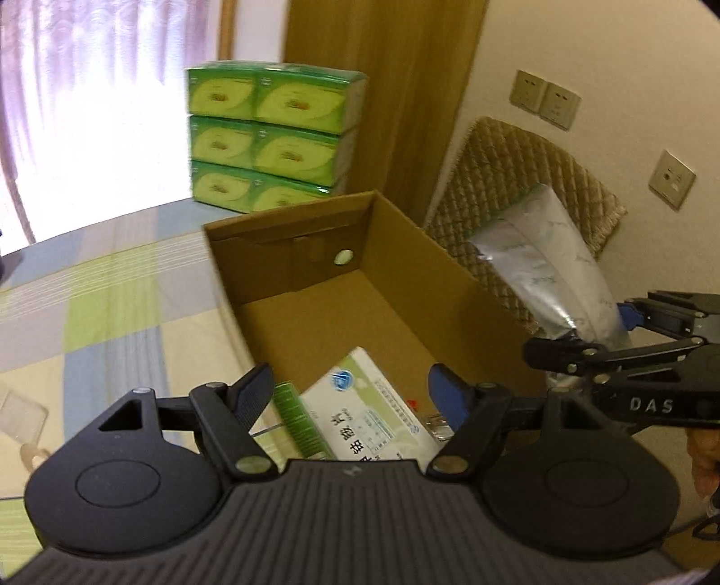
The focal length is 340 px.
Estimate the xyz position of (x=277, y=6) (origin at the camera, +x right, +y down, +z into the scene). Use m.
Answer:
(-0.134, -0.501, 0.432)

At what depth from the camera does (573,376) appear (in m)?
0.147

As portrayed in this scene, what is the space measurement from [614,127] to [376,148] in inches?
21.22

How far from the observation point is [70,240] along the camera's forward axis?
0.430 m

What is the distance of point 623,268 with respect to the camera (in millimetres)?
537

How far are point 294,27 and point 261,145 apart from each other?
0.237m

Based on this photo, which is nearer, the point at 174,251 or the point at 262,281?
the point at 262,281

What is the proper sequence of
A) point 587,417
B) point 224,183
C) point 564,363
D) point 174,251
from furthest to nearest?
point 224,183, point 174,251, point 564,363, point 587,417

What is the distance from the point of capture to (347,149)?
0.480m

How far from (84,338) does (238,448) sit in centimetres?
40.1

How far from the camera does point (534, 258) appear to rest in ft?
0.588

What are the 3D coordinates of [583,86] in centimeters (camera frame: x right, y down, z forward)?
(47.8, -41.6, 47.7)

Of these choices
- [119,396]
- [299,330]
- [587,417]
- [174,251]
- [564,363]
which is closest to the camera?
[587,417]

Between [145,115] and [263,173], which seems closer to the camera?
[263,173]

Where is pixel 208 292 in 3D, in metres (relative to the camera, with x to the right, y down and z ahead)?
(-0.190, 0.007, 0.413)

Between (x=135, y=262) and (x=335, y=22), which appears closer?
(x=135, y=262)

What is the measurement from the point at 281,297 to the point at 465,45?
0.732 meters

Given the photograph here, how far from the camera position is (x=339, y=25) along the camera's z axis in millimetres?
473

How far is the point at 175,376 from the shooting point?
319mm

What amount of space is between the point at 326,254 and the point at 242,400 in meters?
0.328

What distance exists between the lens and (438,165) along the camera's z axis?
34.87 inches

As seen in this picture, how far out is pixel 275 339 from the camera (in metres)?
0.379

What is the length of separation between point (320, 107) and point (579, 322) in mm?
391
